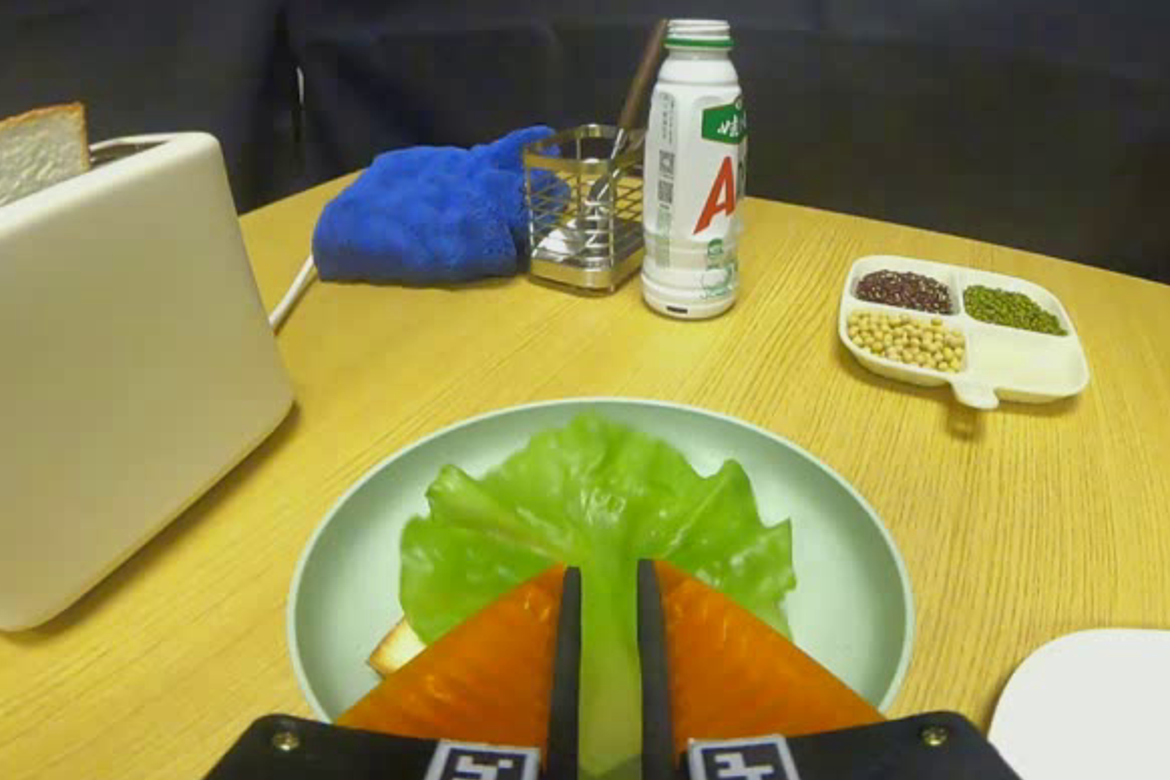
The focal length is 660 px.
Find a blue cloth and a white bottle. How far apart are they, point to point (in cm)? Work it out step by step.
Blue cloth: at (429, 224), depth ≈ 43.3 cm
White bottle: at (698, 113), depth ≈ 35.1 cm
Gap across the image ≈ 18.3 cm
Depth gap = 43.3 − 35.1 = 8.2 cm
Total distance = √(gap across the image² + depth gap²) = √(18.3² + 8.2²) = 20.1 cm
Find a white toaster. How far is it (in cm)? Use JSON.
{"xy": [73, 425], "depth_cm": 17.3}
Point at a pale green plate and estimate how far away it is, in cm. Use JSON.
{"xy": [849, 606], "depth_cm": 19.1}
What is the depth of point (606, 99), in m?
0.68
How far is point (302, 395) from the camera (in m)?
0.32
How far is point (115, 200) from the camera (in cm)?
18.2
